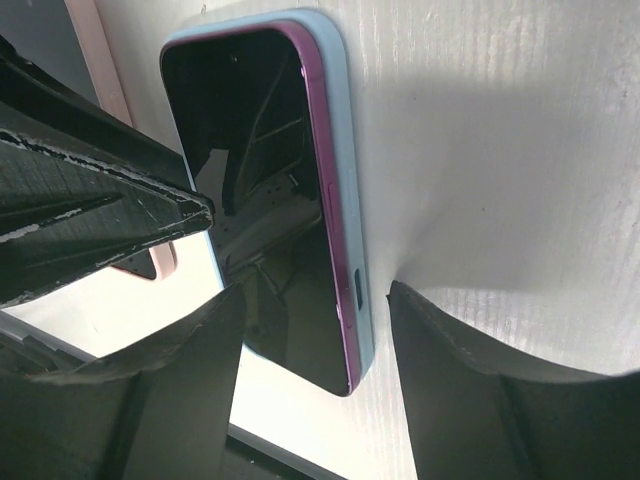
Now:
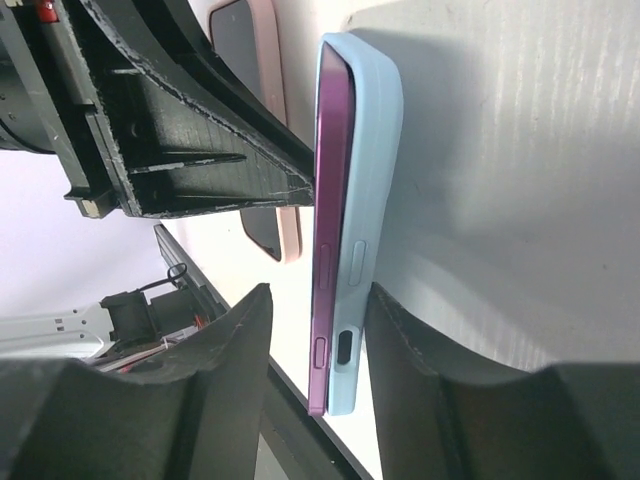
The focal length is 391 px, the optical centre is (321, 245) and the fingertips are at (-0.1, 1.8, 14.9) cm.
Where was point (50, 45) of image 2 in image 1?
out of view
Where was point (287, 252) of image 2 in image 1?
[163, 268]
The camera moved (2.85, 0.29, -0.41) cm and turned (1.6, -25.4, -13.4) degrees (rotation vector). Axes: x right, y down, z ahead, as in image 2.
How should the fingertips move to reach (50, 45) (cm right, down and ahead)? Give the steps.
In image 1: out of view, so can't triangulate
Depth by eye: about 13.9 cm
Right of the camera = (x - centre x) * depth / focal length = (50 - 321) * 13.9 / 391 = -9.6 cm
Down from the camera = (y - centre y) * depth / focal length = (45 - 245) * 13.9 / 391 = -7.1 cm
Offset = (right, down, depth) - fingertips = (-9.6, -7.1, 13.9) - (-0.1, 1.8, 14.9) = (-9.5, -8.9, -1.0) cm
Between the fingers? no
